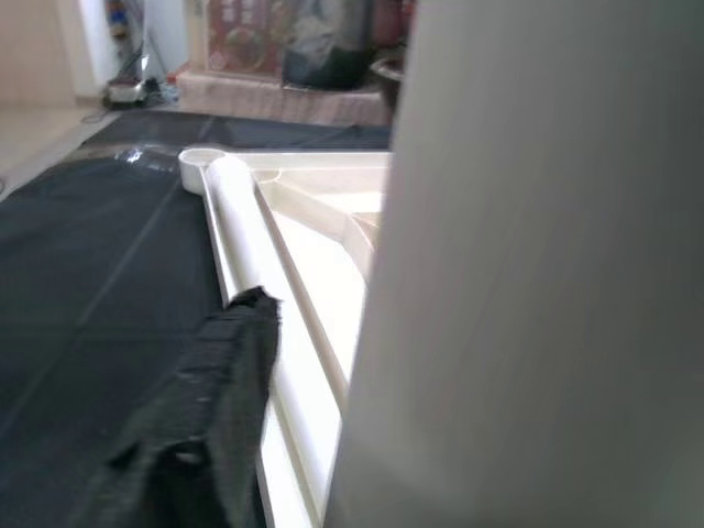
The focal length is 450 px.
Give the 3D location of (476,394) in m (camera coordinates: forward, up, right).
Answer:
(0.063, -0.019, 0.017)

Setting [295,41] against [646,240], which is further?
[295,41]

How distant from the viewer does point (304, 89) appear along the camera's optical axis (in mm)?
961

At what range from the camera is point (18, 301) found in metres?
0.300

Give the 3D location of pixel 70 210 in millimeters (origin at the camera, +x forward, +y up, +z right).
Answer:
(408, 45, -260)

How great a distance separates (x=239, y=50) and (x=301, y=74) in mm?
141

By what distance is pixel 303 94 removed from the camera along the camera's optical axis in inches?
37.84

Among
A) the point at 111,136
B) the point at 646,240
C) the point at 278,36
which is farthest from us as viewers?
the point at 278,36

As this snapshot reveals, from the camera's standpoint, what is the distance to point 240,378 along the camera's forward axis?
7.4cm

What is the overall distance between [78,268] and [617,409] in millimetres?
374

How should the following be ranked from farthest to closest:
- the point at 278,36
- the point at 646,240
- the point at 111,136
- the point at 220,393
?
the point at 278,36
the point at 111,136
the point at 220,393
the point at 646,240

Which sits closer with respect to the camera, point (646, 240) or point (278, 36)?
point (646, 240)

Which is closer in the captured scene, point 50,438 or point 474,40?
point 474,40

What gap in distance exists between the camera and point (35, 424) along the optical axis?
22.8 cm

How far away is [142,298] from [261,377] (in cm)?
26.8

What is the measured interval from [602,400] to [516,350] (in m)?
0.012

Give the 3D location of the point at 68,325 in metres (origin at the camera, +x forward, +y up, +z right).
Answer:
(0.289, -0.043, -0.186)

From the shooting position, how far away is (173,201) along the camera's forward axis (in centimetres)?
44.5

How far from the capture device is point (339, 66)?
974 millimetres

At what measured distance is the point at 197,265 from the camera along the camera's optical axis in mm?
360

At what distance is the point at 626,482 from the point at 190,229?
0.397 meters

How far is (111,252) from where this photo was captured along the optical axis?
362mm

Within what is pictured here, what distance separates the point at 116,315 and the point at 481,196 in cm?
30.7
